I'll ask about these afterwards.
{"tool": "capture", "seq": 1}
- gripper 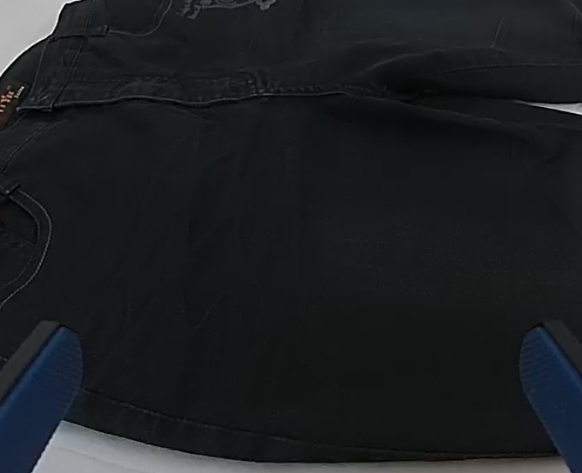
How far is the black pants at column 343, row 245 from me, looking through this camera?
about 26.2 cm

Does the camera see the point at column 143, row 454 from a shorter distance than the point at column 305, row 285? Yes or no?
yes

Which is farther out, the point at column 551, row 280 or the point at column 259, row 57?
the point at column 259, row 57

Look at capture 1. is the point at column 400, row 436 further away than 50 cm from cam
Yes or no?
no

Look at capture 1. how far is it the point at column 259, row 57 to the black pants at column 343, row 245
about 18.0 cm

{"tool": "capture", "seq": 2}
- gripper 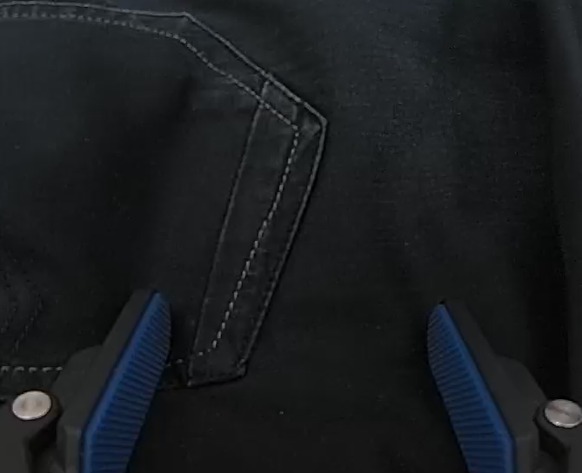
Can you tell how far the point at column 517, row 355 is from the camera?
about 12.2 cm

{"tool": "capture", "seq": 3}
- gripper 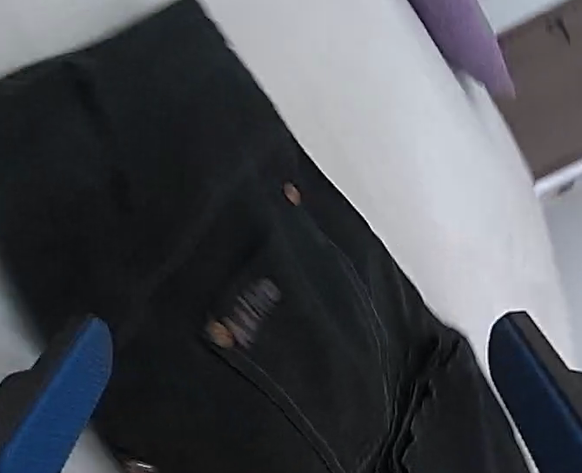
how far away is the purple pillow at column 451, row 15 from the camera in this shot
about 100.8 cm

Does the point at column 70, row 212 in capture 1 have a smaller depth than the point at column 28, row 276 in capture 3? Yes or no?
no

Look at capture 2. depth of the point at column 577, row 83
about 14.8 cm

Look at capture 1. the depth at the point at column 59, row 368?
about 9.9 cm

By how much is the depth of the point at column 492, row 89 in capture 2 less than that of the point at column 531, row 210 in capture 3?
102.2 cm

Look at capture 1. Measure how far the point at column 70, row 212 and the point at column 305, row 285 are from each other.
about 13.7 cm

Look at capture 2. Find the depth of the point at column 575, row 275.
about 12.3 cm

